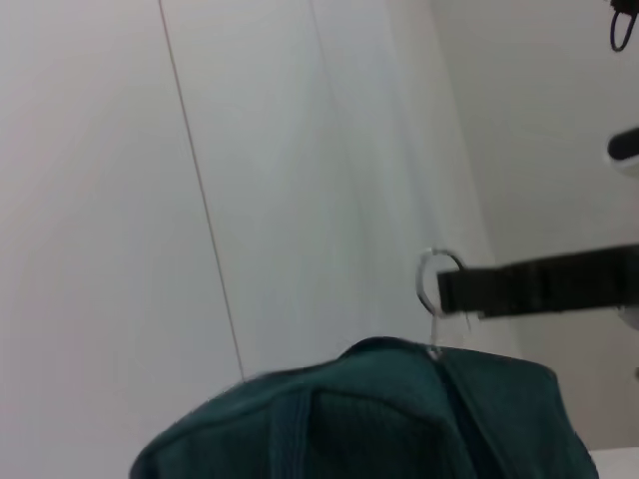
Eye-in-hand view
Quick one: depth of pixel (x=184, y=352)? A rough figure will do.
55 cm from the camera.

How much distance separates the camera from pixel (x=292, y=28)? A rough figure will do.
About 88 cm.

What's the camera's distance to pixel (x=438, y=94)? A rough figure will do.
Pixel (x=438, y=94) sits about 143 cm away.

